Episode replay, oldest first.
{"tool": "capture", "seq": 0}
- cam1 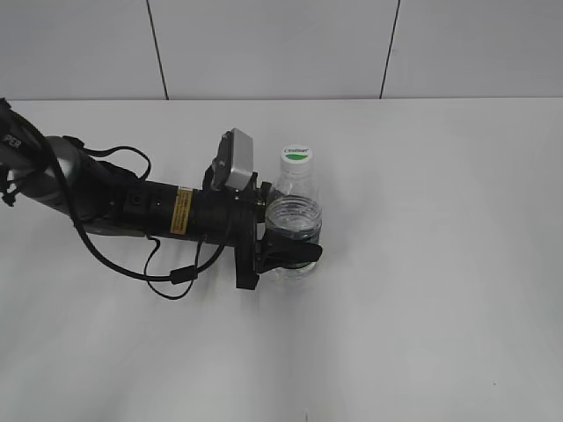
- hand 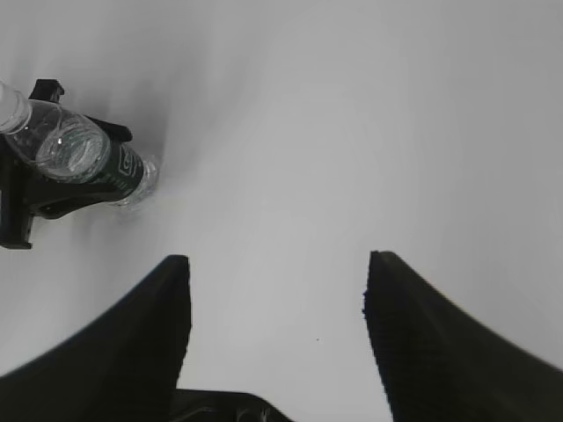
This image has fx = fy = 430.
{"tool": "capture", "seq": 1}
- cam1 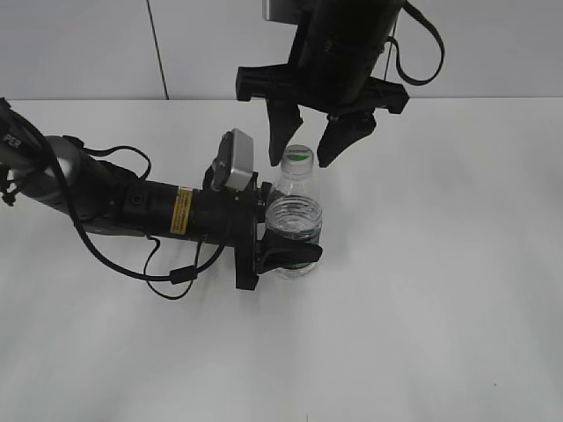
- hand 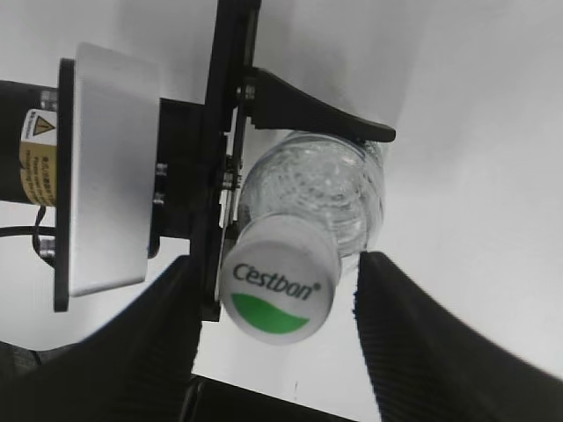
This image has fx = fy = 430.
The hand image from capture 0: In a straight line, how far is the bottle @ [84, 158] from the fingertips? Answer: roughly 28.4 cm
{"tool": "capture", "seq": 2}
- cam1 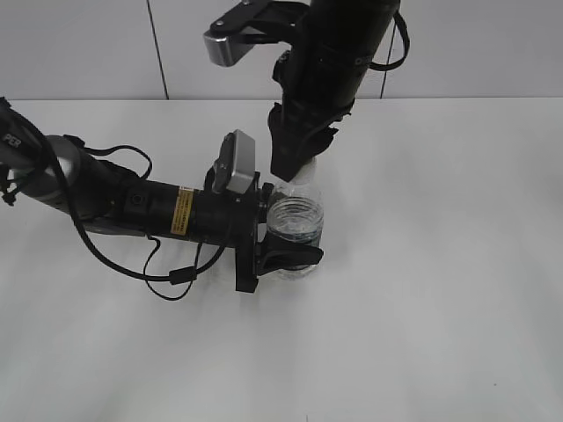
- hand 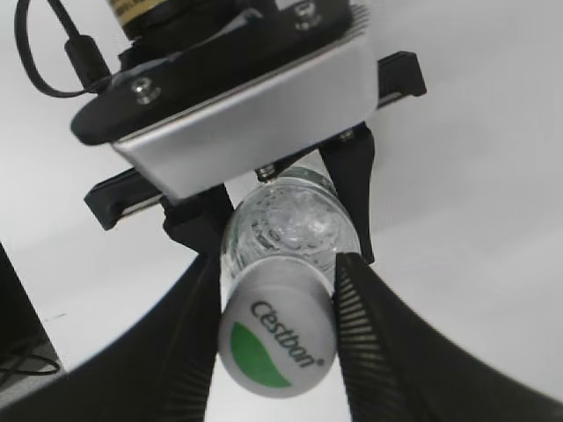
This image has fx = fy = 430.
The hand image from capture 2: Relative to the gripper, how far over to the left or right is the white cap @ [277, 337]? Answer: 0.1 cm left
